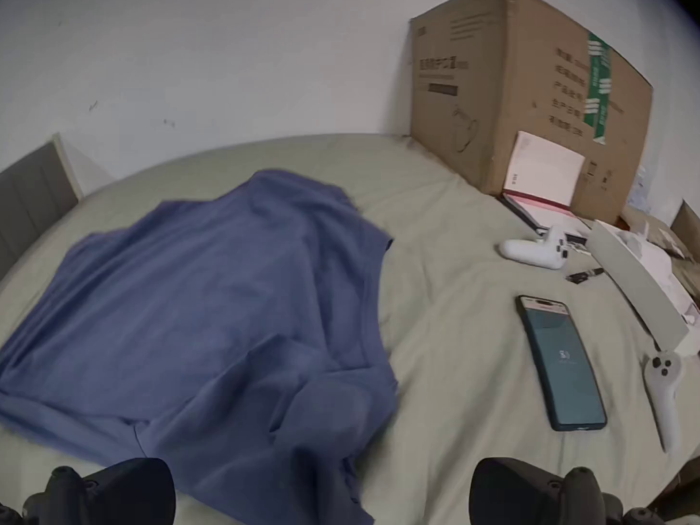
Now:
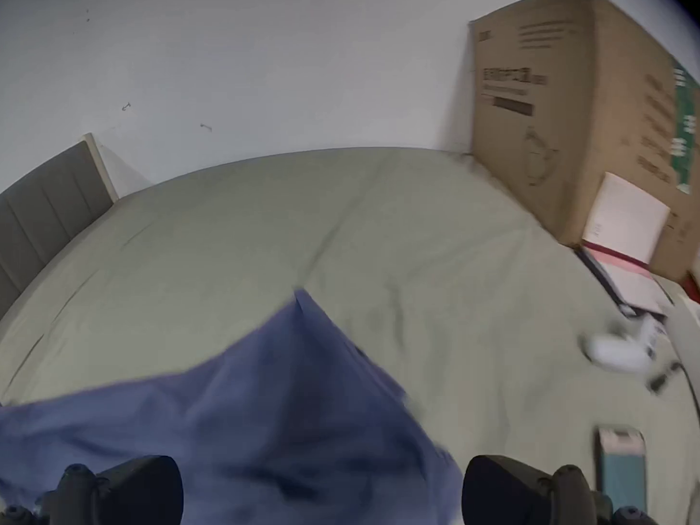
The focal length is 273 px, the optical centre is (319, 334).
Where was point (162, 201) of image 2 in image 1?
[131, 189]
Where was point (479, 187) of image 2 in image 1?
[413, 158]
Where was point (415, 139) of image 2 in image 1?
[359, 125]
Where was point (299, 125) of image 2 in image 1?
[254, 118]
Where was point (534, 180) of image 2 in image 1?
[460, 147]
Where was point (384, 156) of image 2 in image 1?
[331, 140]
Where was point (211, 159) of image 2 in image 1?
[173, 152]
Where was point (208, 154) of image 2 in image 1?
[170, 147]
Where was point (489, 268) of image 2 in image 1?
[415, 206]
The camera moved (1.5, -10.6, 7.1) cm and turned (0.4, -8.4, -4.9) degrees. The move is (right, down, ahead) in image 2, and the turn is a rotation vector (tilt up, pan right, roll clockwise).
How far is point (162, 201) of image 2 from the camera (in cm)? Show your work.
Match in image 1: (131, 189)
Lens distortion: too large to triangulate
Depth ~ 67.5 cm
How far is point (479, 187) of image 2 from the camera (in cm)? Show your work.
Match in image 1: (413, 158)
Lens distortion: too large to triangulate
Depth ~ 48.3 cm
